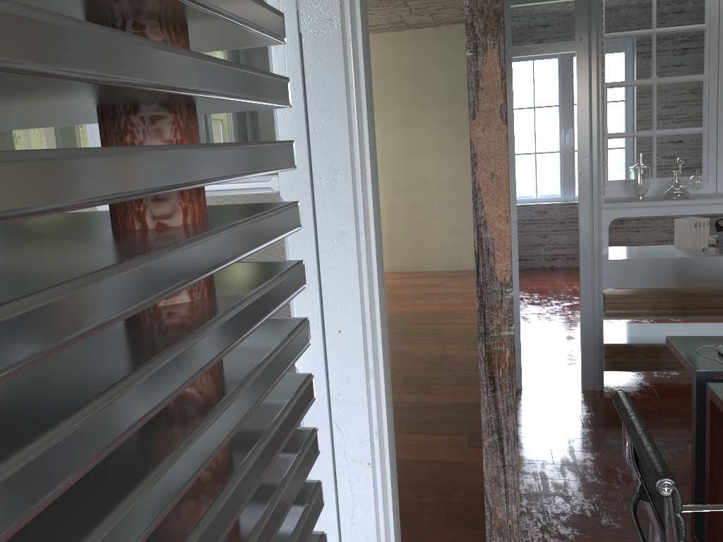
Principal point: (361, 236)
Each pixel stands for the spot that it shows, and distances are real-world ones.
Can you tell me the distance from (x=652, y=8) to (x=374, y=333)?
11.3 feet

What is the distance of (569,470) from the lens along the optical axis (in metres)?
3.11

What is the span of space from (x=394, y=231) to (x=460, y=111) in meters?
1.71

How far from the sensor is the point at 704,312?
3.83 metres

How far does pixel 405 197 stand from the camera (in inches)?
311

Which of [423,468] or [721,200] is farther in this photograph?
[721,200]

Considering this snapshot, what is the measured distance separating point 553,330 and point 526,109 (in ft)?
10.8

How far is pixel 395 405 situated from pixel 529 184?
176 inches

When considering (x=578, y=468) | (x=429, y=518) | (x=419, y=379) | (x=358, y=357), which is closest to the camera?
(x=358, y=357)

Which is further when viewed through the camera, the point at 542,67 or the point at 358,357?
the point at 542,67

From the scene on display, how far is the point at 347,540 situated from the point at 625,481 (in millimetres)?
1930

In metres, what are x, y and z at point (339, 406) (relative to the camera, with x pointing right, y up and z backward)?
(-0.06, -0.42, -1.55)

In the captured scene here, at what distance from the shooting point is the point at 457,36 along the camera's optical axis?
24.5 feet

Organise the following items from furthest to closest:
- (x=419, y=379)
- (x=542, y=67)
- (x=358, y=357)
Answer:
1. (x=542, y=67)
2. (x=419, y=379)
3. (x=358, y=357)

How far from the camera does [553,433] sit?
3.50 meters

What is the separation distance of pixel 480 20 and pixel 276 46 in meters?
0.54

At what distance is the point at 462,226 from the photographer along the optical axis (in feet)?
25.6

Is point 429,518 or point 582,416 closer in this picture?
point 429,518

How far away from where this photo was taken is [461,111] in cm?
759

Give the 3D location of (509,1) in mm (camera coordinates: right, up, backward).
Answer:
(891, 1413, -3767)

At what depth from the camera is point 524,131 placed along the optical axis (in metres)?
7.61

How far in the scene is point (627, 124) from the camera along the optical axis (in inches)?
161

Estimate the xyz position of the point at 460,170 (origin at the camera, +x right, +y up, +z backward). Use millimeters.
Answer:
(1222, 809, -7698)
